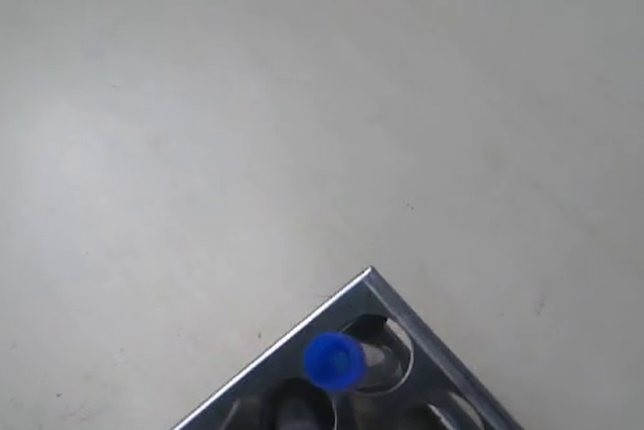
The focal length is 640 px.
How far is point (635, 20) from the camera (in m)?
0.282
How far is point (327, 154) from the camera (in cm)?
27.8
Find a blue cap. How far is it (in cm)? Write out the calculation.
Position in the image: (333, 355)
Edges: (303, 361), (365, 361)
Span in the image = 365 - 303 = 62 px
Physical span ≈ 1.3 cm
Depth = focal length · physical span / span in the image = 640 · 1.3 / 62 = 13.4 cm
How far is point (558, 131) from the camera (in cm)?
27.1
